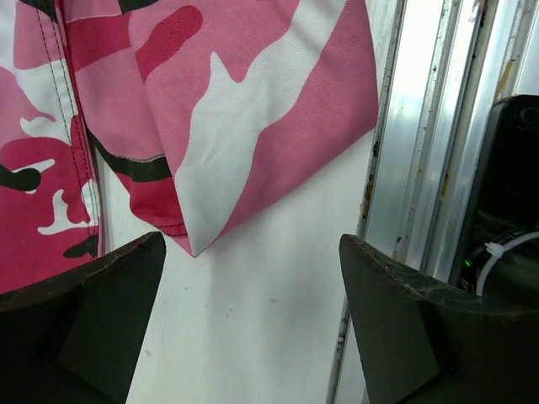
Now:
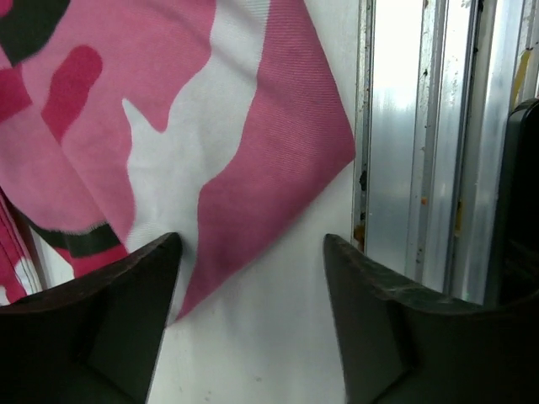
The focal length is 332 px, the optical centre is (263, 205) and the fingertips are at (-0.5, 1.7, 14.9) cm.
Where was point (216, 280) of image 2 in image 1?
[250, 212]
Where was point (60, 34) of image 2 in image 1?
out of view
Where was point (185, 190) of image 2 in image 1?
[248, 132]
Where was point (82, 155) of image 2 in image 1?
[160, 93]
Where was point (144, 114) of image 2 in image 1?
[226, 66]
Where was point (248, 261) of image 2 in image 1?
[280, 199]
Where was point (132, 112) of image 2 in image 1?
[217, 63]
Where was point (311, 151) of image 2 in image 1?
[349, 112]
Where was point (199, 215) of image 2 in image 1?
[254, 154]
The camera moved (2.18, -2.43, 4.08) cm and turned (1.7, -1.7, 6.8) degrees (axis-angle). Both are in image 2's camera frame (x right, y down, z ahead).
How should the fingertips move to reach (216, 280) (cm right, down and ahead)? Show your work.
Match in image 1: (250, 212)
Lens distortion: small
With the camera's turn undone = (250, 212) rotated by (-1.7, 1.7, -6.8) degrees = (261, 223)
Disparity in y = 223 - 280 = -57 px
Pixels from centre = 223 - 205 = 18 px
Depth = (focal length · move down - pixels from centre · move ahead) / disparity = (332 · (-2.43) - 18 · 4.08) / (-57) = (-806.76 - 73.44) / (-57) = -880.2 / (-57) = 15.4 cm
Right of the camera = (x - centre x) · depth / focal length = (216 - 263) · 15.4 / 332 = -2.2 cm
Down from the camera = (y - centre y) · depth / focal length = (280 - 205) · 15.4 / 332 = 3.5 cm
Offset = (right, down, depth) - fingertips = (-2.2, 3.5, 15.4) - (-0.5, 1.7, 14.9) = (-1.7, 1.8, 0.5) cm
Would closing now pinch that exact spot? maybe
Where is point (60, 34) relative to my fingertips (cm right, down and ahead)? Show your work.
Match in image 1: out of view, so can't triangulate
Depth by eye ≈ 13.8 cm
Right of the camera ≈ -8.6 cm
Down from the camera ≈ -7.2 cm
Offset = (right, down, depth) - fingertips = (-8.6, -7.2, 13.8) - (-0.5, 1.7, 14.9) = (-8.1, -8.9, -1.1) cm
Would closing now pinch that exact spot? no
